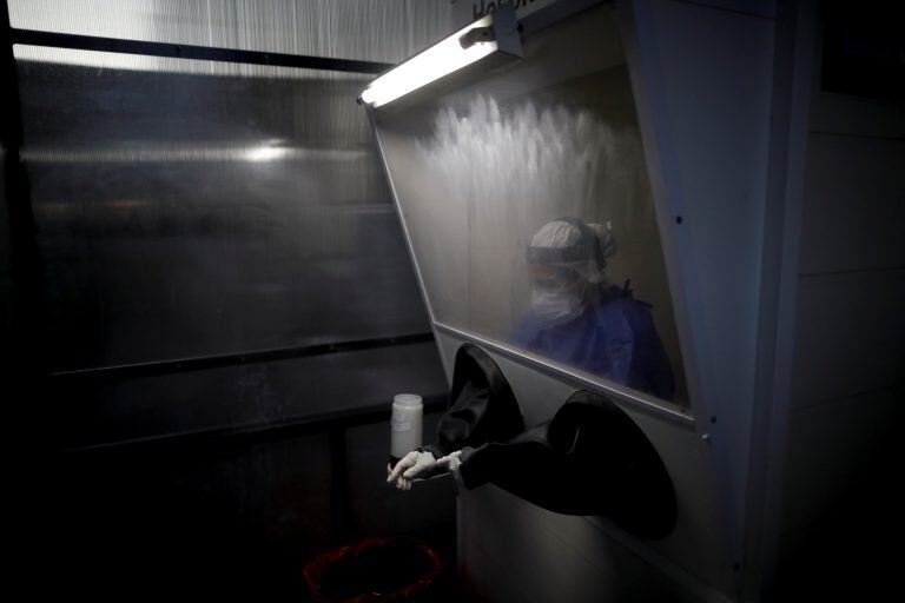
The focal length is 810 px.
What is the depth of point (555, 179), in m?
2.06
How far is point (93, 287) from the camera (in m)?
2.75
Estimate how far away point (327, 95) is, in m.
3.00
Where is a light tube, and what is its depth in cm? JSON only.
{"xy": [429, 65], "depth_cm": 214.0}
